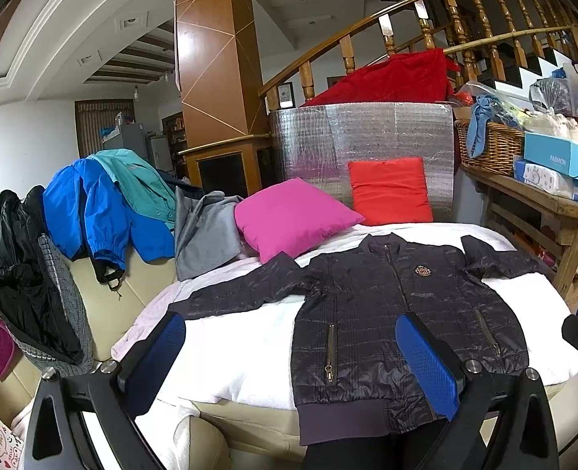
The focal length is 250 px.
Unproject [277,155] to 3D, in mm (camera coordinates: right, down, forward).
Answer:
(-65, -453, 1352)

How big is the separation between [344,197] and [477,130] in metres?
0.82

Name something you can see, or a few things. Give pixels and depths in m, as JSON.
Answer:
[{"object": "white-covered sofa seat", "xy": [245, 341], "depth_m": 0.505}, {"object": "dark quilted jacket", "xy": [394, 312], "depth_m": 0.485}, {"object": "pink cushion", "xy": [293, 216], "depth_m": 0.856}, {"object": "red cushion", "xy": [390, 191], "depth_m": 1.130}]

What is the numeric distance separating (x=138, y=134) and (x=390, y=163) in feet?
14.56

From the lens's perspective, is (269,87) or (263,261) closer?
(263,261)

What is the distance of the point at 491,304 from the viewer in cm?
42.0

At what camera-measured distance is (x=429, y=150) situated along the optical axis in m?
1.12

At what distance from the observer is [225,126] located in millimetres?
1148

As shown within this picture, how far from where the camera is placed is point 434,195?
1.19 meters

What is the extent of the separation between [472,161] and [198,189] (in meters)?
1.28

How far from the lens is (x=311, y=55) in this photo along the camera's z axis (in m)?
1.13

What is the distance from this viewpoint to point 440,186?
1.16 meters

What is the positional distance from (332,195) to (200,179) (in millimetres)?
754

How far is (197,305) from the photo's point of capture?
0.63 meters

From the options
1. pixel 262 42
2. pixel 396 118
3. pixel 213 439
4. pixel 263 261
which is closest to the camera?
pixel 213 439

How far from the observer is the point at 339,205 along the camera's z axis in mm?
906

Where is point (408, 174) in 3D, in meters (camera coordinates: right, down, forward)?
(0.610, -0.310, 1.135)

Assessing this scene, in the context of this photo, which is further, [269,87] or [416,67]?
[269,87]
